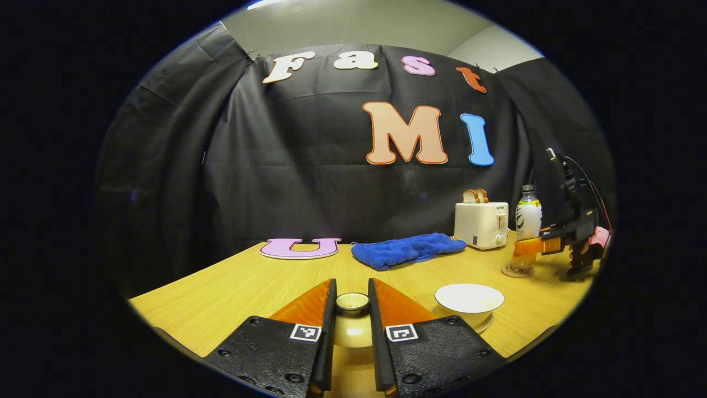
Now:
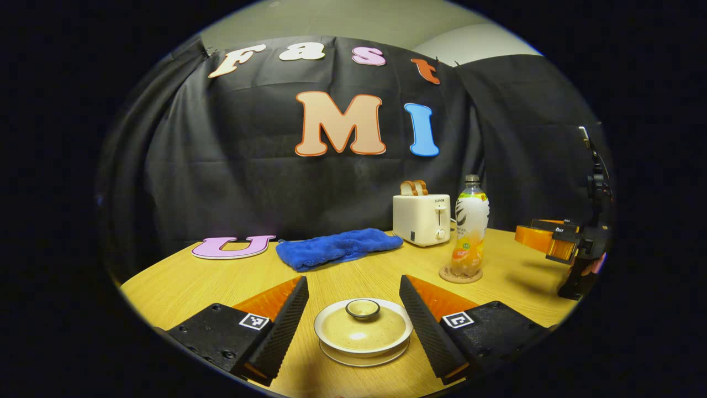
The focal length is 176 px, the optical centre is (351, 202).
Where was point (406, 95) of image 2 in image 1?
[461, 106]
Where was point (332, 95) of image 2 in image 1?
[395, 106]
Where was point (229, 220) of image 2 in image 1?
[295, 222]
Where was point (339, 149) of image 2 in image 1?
[406, 158]
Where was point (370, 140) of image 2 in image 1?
[433, 150]
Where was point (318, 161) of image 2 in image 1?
[387, 169]
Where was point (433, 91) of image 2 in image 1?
[482, 100]
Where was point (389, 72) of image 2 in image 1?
[440, 82]
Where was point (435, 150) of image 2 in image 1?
[491, 160]
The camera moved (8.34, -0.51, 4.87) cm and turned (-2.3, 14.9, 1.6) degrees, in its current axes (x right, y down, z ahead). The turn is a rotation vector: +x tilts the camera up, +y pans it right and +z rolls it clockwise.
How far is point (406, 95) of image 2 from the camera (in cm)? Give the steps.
Match in image 1: (461, 106)
Lens distortion: too large to triangulate
Depth by eye ≈ 68.7 cm
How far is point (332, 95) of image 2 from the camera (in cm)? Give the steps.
Match in image 1: (395, 106)
Lens distortion: too large to triangulate
Depth by eye ≈ 59.2 cm
